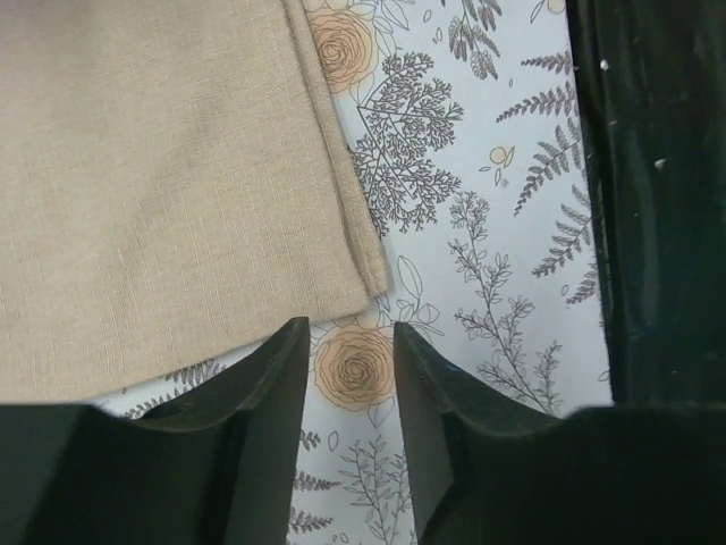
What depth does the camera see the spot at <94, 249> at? 20.9 centimetres
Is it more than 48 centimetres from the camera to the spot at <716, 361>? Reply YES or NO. NO
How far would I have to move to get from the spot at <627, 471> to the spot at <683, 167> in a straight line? 21.9 centimetres
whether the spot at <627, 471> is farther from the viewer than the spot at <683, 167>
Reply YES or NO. NO
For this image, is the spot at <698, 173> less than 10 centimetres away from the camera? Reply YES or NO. NO
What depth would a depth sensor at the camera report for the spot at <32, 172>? 21.0 centimetres
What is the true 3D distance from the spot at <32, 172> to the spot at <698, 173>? 30.8 centimetres
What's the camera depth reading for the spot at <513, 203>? 20.1 centimetres
